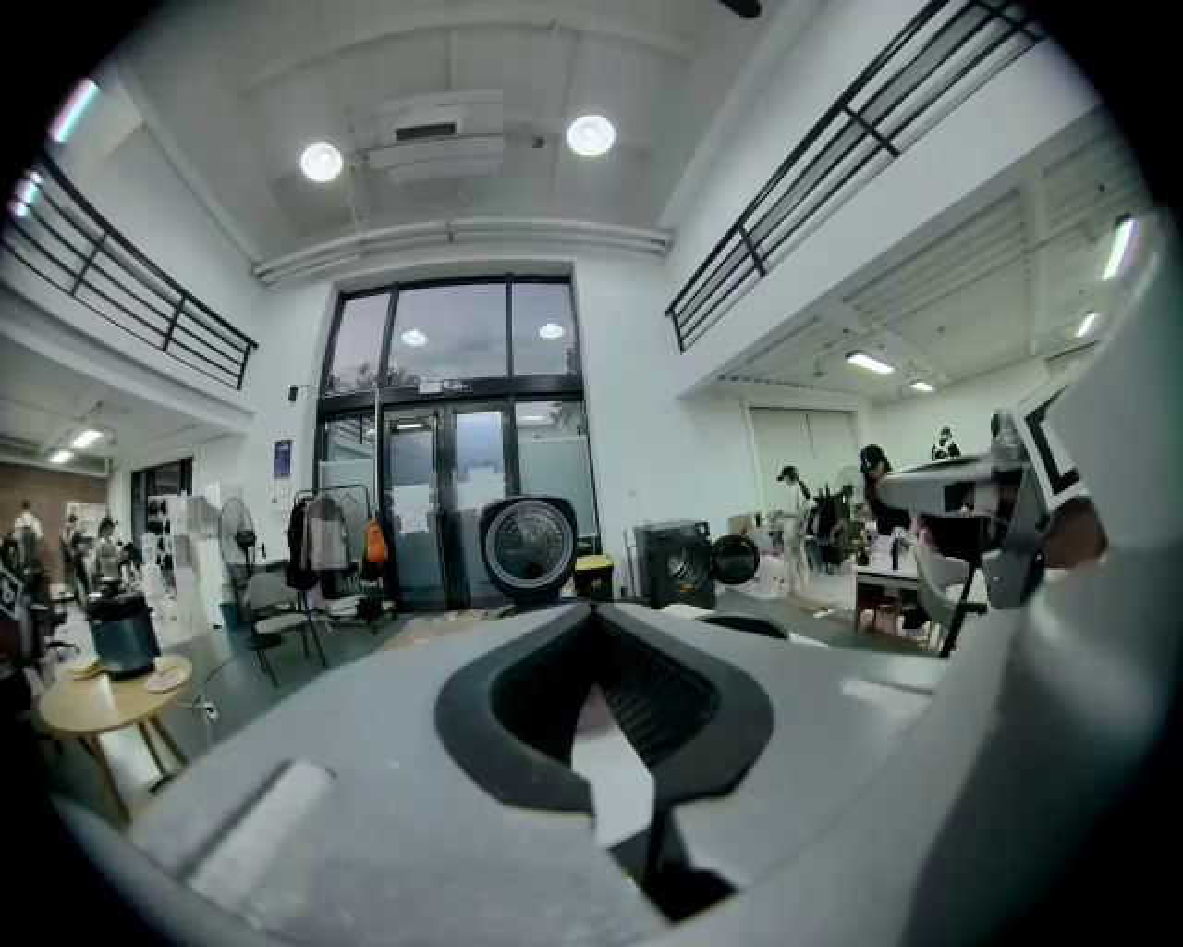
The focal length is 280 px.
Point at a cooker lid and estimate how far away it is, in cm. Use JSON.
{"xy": [529, 546], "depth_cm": 70.8}
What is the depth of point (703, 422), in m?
3.53
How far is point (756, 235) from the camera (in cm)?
194.9
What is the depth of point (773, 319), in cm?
188.1
